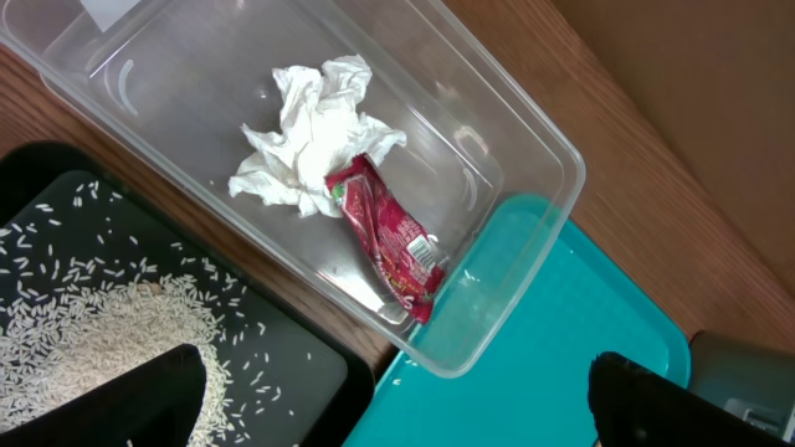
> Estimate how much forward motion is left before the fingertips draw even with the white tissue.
Roughly 203 mm.
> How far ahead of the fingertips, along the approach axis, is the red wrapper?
Roughly 207 mm.
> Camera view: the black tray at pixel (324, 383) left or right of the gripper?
Left.
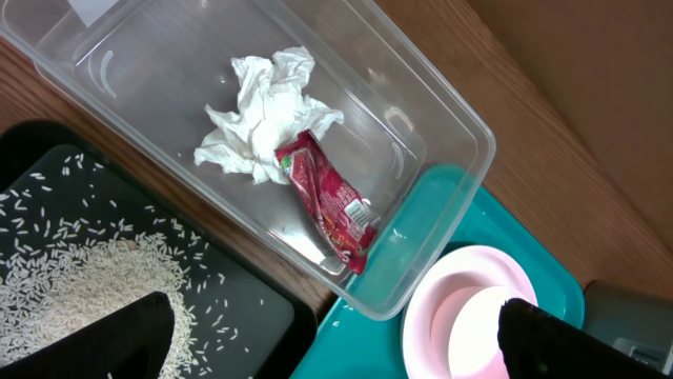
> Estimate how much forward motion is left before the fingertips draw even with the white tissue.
Roughly 204 mm.
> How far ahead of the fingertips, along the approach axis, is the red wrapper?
Roughly 204 mm.
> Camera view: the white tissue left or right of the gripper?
Left.
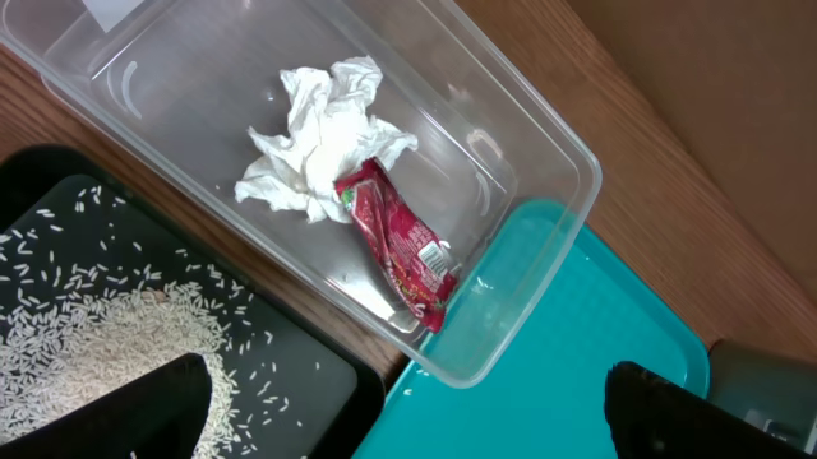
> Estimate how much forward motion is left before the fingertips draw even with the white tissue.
Roughly 203 mm.
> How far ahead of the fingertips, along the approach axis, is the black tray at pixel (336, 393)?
Roughly 159 mm.
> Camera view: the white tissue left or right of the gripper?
Left.
